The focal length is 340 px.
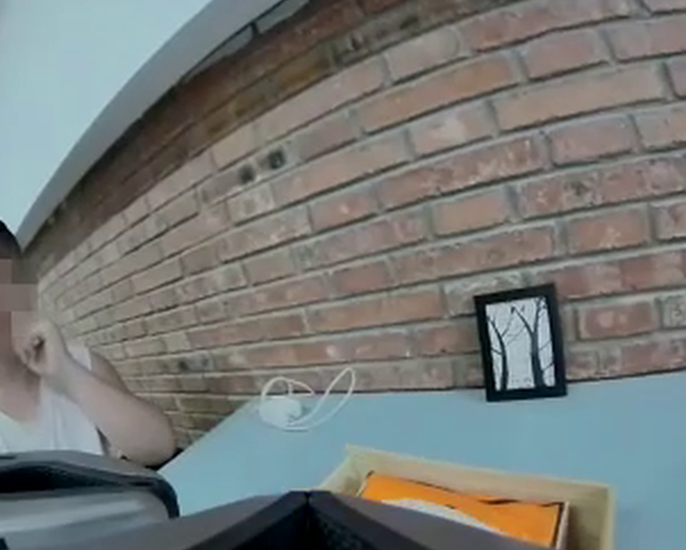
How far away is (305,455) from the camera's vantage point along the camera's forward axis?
0.442 m

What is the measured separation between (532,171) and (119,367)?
1235 mm

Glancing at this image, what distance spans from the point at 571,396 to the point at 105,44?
99.7 cm

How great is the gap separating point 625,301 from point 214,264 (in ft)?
2.368

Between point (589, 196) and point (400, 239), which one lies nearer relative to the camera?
point (589, 196)

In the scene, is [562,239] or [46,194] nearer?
[562,239]

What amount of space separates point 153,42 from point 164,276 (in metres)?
0.514

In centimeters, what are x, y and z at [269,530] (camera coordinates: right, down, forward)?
(-1.9, 6.7, 7.4)

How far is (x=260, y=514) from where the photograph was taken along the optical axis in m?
0.080

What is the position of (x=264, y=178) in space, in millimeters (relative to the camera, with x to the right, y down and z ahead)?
(-138, -176, 608)

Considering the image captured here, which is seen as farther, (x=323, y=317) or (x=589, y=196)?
(x=323, y=317)

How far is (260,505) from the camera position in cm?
8.5

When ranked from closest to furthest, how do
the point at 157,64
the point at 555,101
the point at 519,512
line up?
the point at 519,512 → the point at 555,101 → the point at 157,64

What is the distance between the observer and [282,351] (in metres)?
0.664

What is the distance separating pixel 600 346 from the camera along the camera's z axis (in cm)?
42.2

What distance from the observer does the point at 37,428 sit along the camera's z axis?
1.464 ft

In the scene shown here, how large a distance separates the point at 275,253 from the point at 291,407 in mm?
282

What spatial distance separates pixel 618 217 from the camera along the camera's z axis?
0.392 m

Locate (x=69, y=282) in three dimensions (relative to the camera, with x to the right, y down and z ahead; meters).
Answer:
(-1.007, -0.003, 1.056)

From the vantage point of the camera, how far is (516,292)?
1.482 ft

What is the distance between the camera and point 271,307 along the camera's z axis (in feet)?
2.155

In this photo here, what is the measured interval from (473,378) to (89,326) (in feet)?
4.073

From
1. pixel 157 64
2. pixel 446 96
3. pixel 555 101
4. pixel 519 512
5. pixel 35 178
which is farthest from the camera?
pixel 35 178
